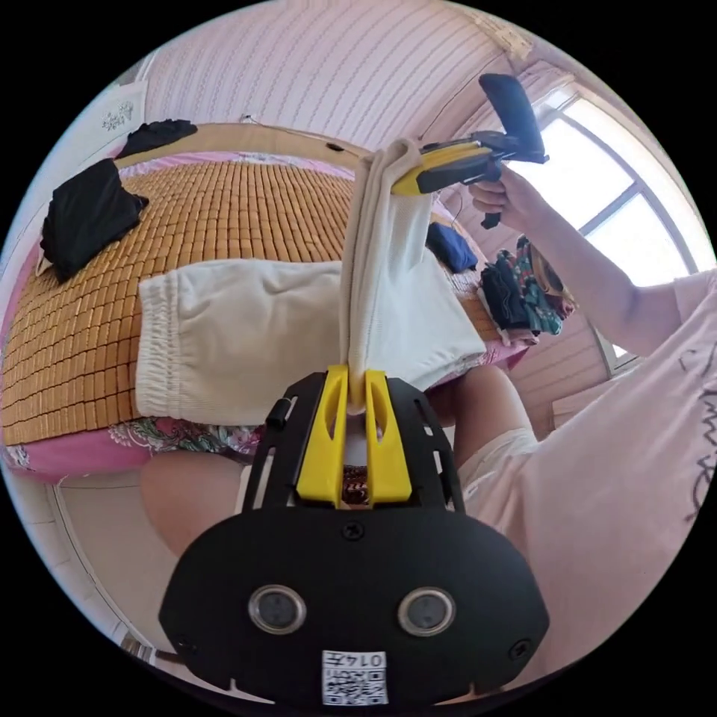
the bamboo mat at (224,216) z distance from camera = 389 mm
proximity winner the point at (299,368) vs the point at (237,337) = The point at (237,337)
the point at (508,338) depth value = 781 mm
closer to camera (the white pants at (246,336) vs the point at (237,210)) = The white pants at (246,336)
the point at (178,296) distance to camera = 218 mm
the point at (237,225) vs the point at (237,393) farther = The point at (237,225)
